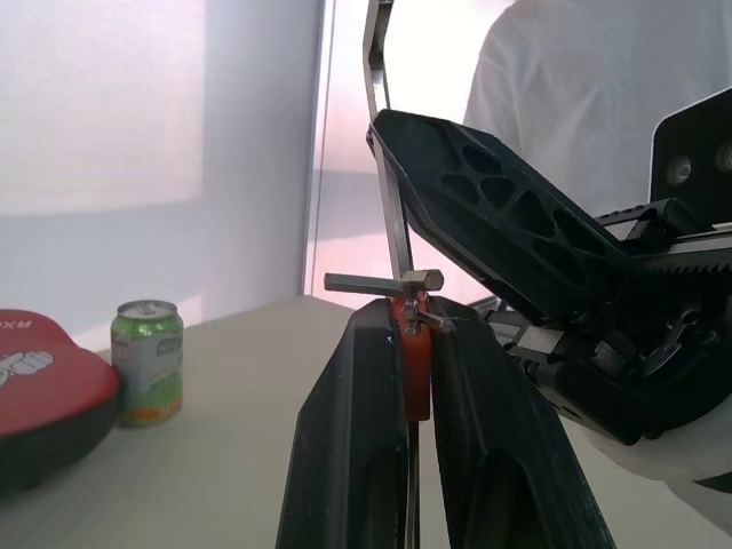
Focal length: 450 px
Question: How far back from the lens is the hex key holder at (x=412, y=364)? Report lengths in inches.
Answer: around 3.3 in

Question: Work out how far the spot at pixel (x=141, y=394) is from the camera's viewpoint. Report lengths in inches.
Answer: around 17.3 in

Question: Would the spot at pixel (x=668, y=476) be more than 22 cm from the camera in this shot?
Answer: no

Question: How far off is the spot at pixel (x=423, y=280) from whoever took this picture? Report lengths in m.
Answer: around 0.089 m

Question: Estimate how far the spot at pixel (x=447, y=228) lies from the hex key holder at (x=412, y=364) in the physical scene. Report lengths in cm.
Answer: around 3.1 cm

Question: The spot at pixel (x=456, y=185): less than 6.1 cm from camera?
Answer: no

